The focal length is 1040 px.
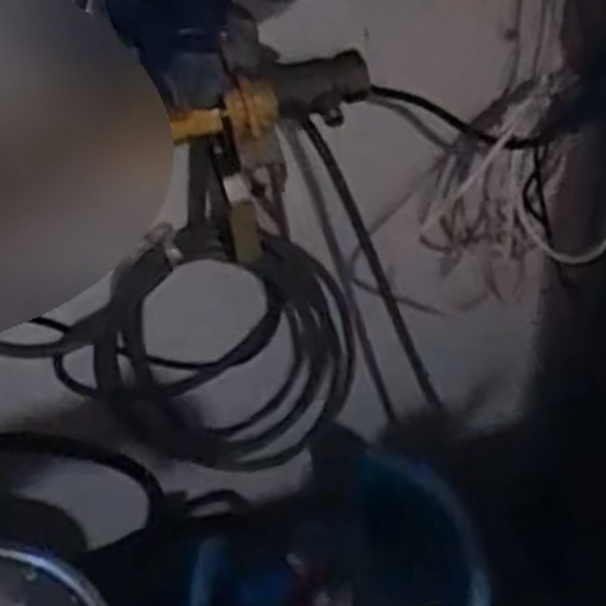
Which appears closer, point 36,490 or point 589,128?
point 589,128

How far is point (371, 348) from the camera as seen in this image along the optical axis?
100.3 cm

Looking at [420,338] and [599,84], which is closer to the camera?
[599,84]

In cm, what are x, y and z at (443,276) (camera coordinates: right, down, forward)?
(12.6, -2.4, 93.1)

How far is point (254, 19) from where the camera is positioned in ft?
2.153

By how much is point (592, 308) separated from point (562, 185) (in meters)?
0.175

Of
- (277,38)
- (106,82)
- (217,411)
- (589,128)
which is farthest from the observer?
(217,411)

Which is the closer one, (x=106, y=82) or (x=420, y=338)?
(x=106, y=82)

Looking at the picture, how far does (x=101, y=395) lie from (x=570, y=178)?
43.7cm

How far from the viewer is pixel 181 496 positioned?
1.109 metres

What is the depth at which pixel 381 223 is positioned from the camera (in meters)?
0.873

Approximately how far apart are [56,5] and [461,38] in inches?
12.10

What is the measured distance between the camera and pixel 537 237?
87.6 centimetres

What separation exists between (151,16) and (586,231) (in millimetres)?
448

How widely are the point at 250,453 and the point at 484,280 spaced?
26.7cm

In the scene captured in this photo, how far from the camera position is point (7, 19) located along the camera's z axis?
1.873 ft

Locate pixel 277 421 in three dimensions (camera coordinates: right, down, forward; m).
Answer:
(-0.022, 0.107, 0.955)

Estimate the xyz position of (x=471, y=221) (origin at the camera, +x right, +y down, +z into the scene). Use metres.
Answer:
(0.141, -0.068, 0.866)

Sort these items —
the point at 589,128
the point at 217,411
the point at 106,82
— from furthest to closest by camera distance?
the point at 217,411 → the point at 589,128 → the point at 106,82

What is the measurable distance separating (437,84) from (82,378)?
38.2cm

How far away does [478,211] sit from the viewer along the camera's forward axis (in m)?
0.851

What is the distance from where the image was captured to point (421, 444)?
110.3 centimetres

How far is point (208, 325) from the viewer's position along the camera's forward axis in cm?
98.4
